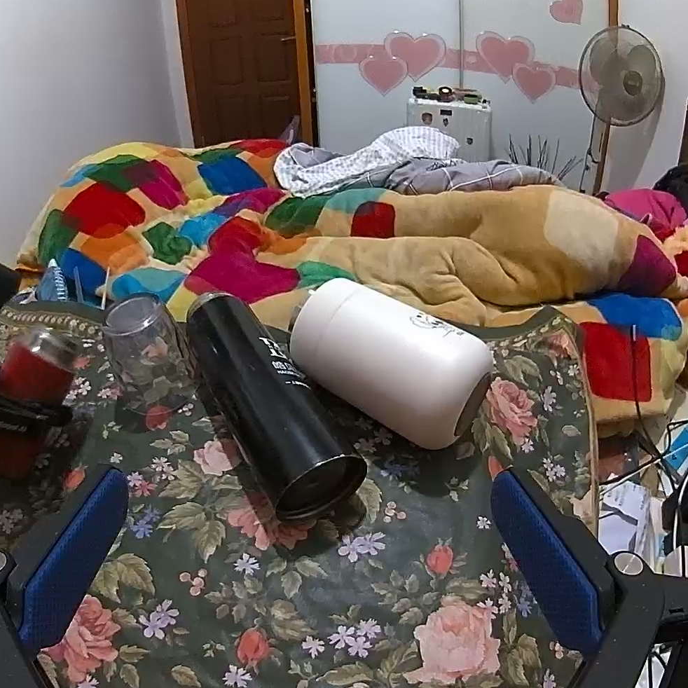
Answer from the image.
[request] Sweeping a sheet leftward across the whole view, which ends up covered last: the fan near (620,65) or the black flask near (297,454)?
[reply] the black flask
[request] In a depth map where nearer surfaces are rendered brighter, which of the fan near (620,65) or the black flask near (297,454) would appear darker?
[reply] the fan
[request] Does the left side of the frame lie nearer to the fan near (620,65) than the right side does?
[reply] no
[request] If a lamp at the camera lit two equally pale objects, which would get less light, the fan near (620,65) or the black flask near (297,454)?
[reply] the fan
